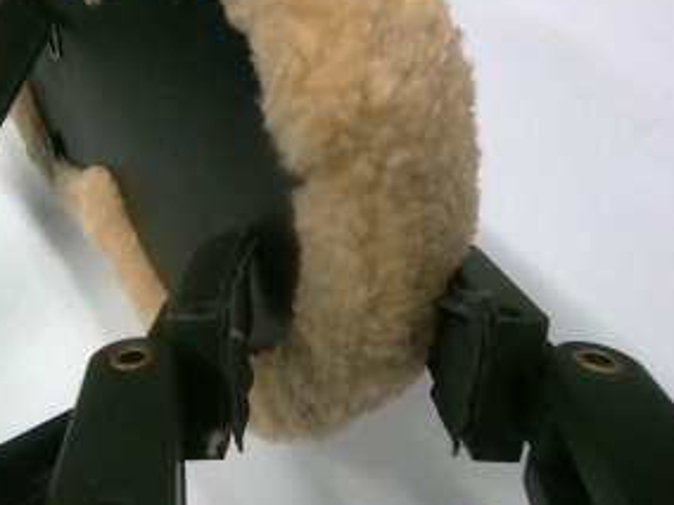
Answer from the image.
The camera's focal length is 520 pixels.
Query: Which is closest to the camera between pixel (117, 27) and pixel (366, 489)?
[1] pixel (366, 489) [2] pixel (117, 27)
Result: 2
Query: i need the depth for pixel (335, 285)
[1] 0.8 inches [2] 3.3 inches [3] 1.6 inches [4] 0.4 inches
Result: 2
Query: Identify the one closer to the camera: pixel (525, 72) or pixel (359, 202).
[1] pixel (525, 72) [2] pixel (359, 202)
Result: 2
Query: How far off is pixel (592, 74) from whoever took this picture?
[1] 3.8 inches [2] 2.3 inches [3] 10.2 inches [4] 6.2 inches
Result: 3
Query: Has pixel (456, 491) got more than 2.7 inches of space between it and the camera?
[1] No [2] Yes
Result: 2
